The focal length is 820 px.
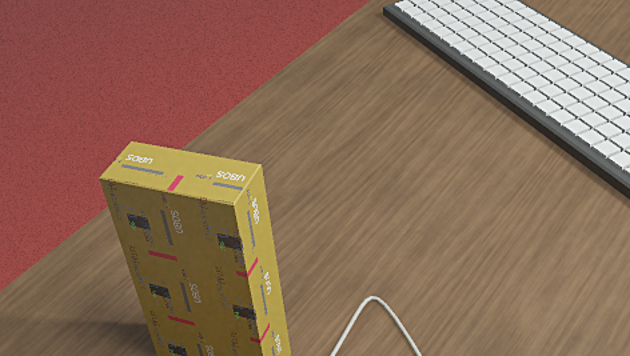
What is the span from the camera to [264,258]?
0.506 m

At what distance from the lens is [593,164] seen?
0.710m

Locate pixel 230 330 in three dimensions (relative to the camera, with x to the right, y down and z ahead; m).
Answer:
(-0.055, 0.099, 0.527)

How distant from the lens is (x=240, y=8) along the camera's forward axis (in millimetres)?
2486

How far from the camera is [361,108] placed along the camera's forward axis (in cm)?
82.0

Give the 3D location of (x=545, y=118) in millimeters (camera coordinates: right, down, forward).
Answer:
(210, -54, 759)

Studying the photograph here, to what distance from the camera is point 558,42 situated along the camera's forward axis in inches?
33.59

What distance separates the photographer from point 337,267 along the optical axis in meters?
0.651

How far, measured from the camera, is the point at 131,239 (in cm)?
50.5

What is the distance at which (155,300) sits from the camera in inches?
21.20

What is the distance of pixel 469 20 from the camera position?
903 millimetres
